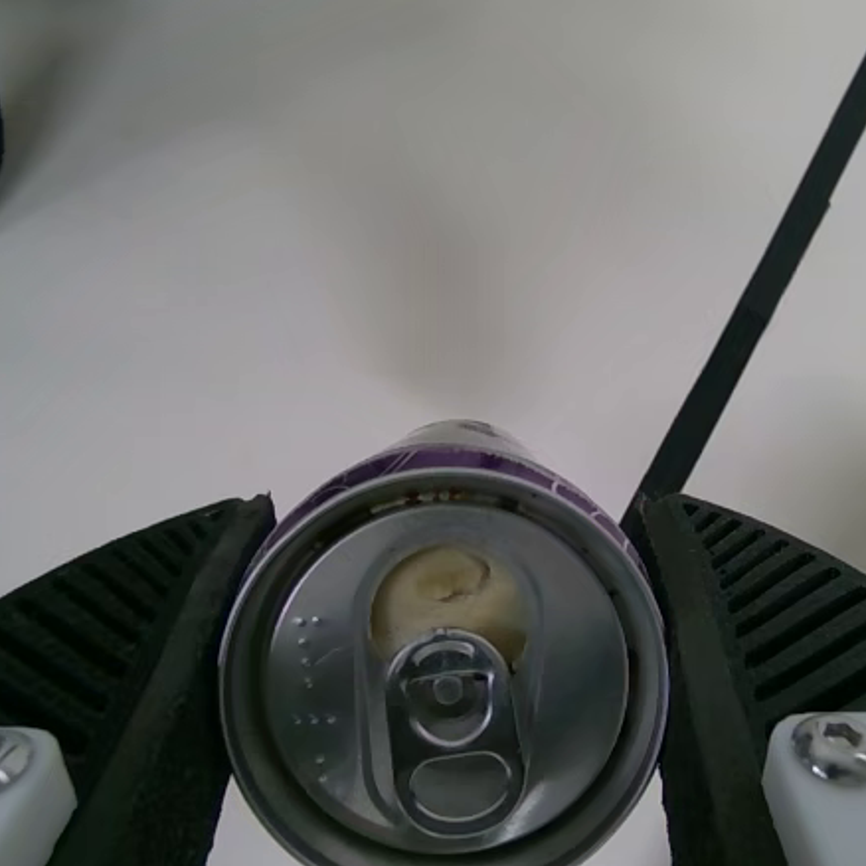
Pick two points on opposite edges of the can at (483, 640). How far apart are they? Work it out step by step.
Real size ≈ 5.6 cm
Edge pixels: (281, 842), (607, 517)
Size in the image = √((607 - 281)² + (842 - 517)²) = 460 px
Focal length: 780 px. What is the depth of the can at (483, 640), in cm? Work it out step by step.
Depth = focal length · real size / size in the image = 780 · 5.6 / 460 = 9.5 cm
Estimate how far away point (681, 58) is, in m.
0.381
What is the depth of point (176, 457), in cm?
32.8
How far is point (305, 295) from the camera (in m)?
0.342
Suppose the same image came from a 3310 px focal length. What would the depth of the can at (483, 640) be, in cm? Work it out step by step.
Depth = focal length · real size / size in the image = 3310 · 5.6 / 460 = 40.3 cm
